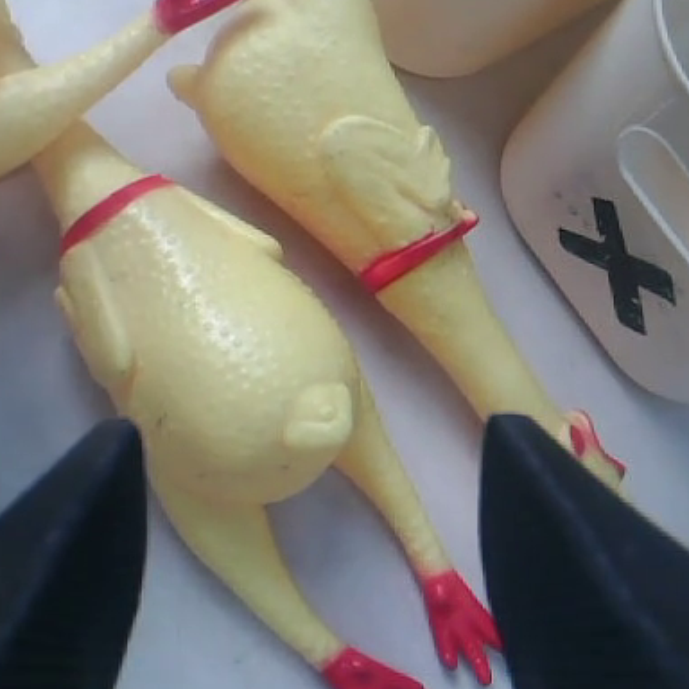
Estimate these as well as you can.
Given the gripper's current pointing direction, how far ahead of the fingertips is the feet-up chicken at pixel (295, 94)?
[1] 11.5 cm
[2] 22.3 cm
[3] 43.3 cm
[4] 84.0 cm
[2] 22.3 cm

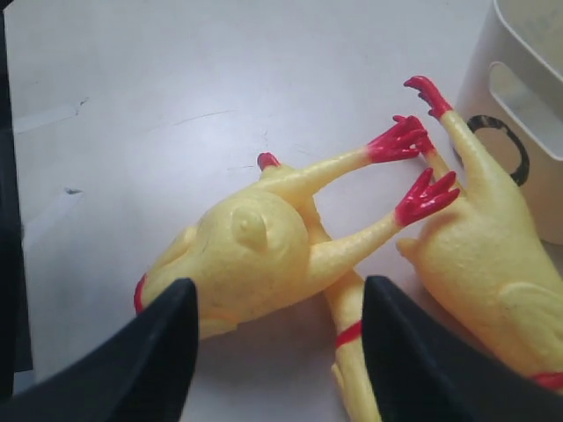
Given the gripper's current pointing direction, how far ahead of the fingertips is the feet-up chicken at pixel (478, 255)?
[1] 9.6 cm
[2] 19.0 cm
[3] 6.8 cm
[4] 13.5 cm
[4] 13.5 cm

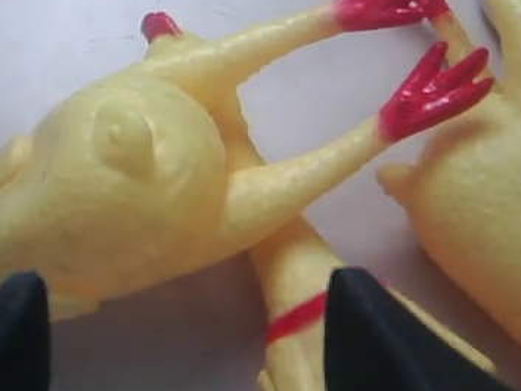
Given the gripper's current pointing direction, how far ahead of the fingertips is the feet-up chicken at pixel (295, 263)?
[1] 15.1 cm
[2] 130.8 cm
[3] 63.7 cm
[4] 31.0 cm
[1] 15.1 cm

